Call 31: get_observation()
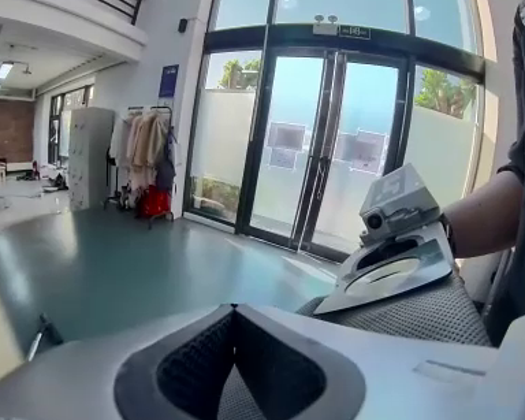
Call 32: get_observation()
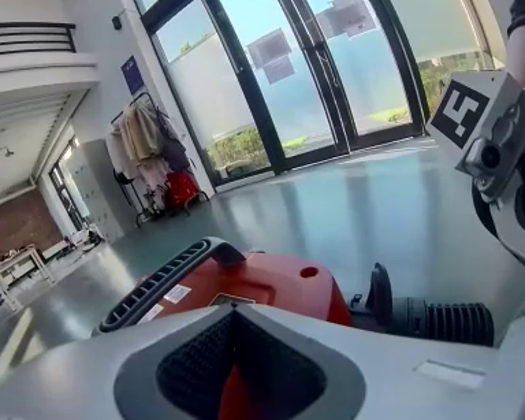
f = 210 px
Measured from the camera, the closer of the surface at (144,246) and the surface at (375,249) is the surface at (375,249).
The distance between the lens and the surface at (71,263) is three hundred nineteen centimetres.
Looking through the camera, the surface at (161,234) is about one hundred ninety-six centimetres away.
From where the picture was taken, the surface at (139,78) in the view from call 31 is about two hundred forty-six centimetres away.
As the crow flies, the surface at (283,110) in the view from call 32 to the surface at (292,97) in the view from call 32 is seventeen centimetres.
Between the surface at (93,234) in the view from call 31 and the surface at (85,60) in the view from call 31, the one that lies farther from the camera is the surface at (85,60) in the view from call 31.
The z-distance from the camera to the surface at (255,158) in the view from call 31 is two hundred fifty-one centimetres.
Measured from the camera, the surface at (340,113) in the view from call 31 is two hundred sixteen centimetres away.
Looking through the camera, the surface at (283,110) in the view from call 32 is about two hundred thirteen centimetres away.
